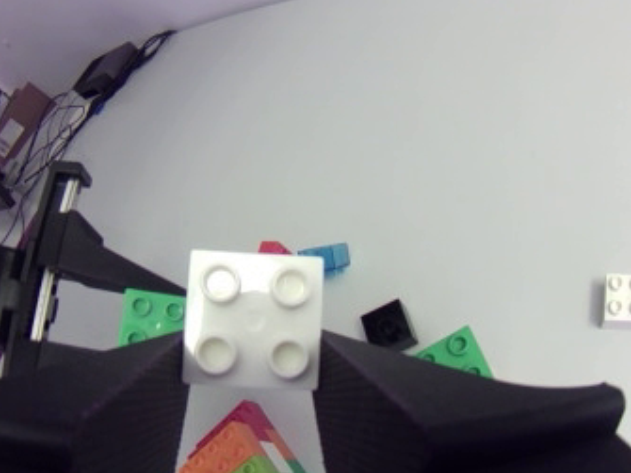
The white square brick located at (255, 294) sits 9.7 cm from the camera.
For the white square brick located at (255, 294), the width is 3.1 cm.
